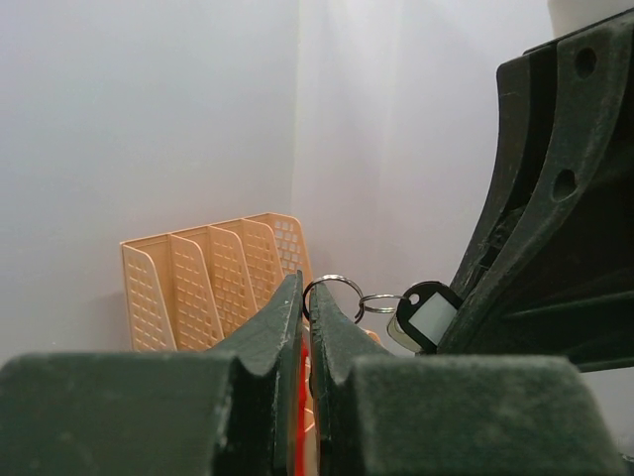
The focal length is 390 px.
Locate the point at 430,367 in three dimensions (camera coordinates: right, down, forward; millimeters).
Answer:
(10, 11, 33)

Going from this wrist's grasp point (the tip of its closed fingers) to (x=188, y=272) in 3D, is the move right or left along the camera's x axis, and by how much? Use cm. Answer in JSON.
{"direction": "left", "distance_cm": 19.2}

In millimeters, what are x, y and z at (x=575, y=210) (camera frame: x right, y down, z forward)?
(80, -9, 116)

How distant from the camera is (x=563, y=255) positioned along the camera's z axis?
0.121 meters

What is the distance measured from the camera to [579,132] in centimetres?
10.8

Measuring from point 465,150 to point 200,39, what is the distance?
0.496m

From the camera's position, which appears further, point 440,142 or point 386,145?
point 386,145

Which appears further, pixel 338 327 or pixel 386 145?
pixel 386 145

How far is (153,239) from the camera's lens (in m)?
0.608

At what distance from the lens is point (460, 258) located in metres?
0.703

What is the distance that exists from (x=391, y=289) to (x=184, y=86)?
0.548 m

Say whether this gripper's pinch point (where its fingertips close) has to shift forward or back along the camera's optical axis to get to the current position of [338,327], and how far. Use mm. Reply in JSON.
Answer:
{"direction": "back", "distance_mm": 55}

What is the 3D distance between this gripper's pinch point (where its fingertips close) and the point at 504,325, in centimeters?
7.0

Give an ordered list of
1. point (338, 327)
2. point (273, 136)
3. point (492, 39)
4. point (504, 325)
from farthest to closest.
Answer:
point (273, 136) > point (492, 39) > point (504, 325) > point (338, 327)

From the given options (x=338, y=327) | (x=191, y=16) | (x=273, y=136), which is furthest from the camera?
(x=273, y=136)

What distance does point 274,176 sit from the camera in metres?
0.870

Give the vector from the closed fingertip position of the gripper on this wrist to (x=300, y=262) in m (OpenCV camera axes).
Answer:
(-0.016, 0.024, 0.634)

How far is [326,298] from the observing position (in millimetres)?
119

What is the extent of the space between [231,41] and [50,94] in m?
0.332

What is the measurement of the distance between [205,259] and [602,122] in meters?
0.654

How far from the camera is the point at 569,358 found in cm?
12.7

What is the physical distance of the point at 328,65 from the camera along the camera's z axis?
0.794 meters

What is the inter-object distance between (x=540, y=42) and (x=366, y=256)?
18.62 inches

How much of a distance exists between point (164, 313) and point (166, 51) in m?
0.423

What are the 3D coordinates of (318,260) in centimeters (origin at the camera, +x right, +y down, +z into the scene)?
(2.0, 4.6, 91.1)

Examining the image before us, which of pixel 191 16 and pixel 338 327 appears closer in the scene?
pixel 338 327

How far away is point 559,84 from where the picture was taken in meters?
0.115
